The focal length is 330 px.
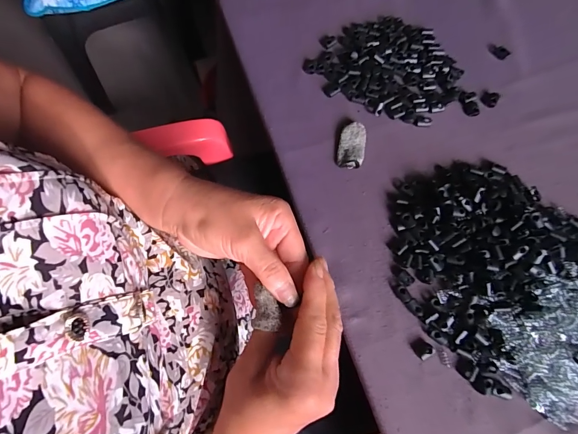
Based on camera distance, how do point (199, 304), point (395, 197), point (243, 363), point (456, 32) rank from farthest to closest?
point (456, 32) → point (395, 197) → point (199, 304) → point (243, 363)

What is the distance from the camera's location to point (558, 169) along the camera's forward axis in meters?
0.369

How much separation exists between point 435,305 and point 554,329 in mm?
94

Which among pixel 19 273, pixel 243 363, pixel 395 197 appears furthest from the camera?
pixel 395 197

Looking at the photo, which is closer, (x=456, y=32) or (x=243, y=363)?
(x=243, y=363)

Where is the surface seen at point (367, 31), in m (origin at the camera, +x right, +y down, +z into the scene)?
(0.092, -0.222, 0.397)

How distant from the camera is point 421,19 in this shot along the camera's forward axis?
0.400 metres

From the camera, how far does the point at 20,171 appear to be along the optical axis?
168 millimetres

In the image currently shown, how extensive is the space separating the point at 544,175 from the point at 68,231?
43.5 centimetres

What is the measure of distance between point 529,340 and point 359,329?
14.3 centimetres

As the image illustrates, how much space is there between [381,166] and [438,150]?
2.56 inches

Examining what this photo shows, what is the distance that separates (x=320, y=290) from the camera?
24.2 cm

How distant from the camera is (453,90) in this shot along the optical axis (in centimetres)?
38.5

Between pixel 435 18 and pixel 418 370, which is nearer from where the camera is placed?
pixel 418 370

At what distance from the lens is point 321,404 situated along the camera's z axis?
0.717 ft

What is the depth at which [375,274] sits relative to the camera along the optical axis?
33.3 cm

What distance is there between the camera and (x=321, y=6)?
0.404m

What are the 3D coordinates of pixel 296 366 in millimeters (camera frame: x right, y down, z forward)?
(4, 95, 217)

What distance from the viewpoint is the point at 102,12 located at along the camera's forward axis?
0.697 meters

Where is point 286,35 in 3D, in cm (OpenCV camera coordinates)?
(-0.5, -21.7, 38.9)

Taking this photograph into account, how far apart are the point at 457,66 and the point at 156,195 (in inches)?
14.26

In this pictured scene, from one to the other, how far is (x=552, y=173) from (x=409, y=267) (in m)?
0.187

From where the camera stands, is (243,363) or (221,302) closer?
(243,363)
